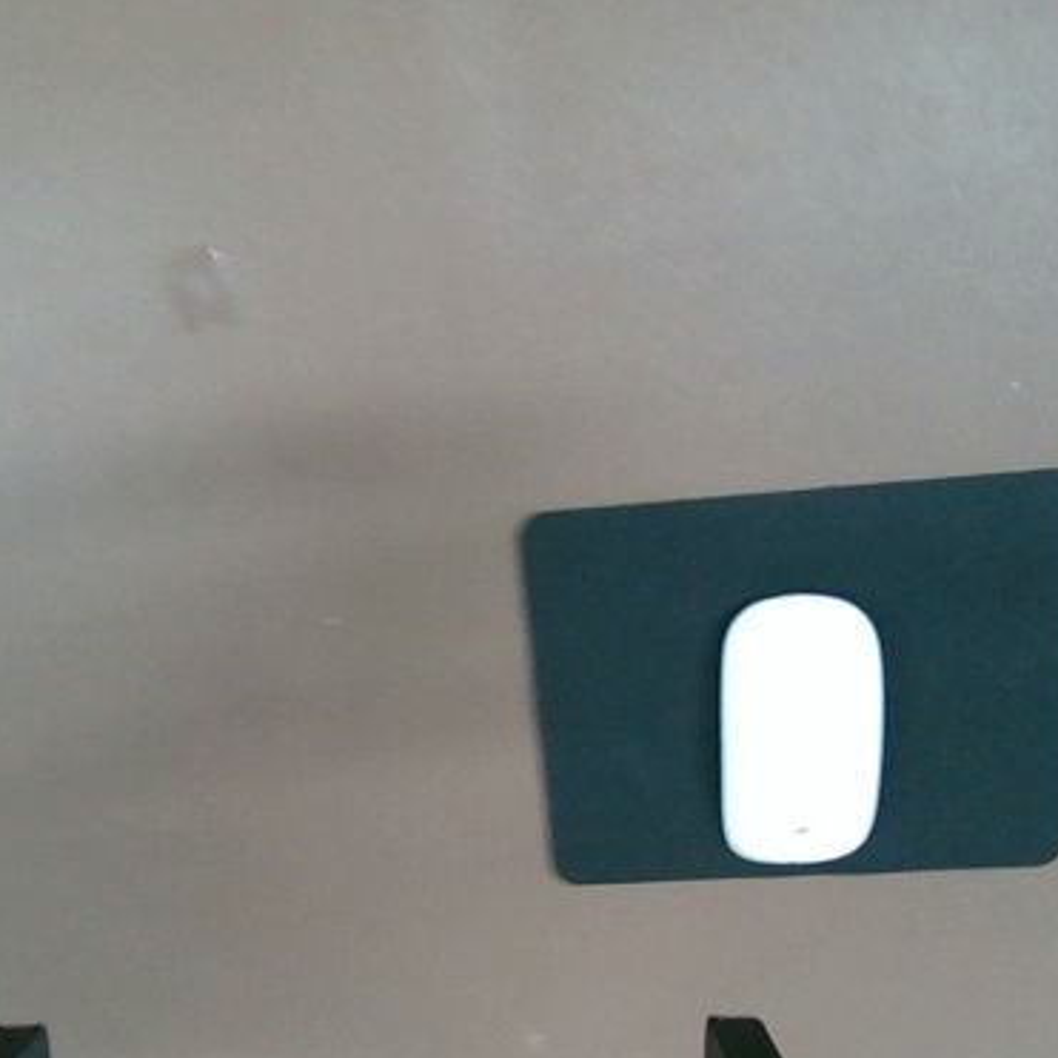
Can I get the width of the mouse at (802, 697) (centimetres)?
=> 6 centimetres.
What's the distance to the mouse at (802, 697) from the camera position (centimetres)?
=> 43 centimetres.
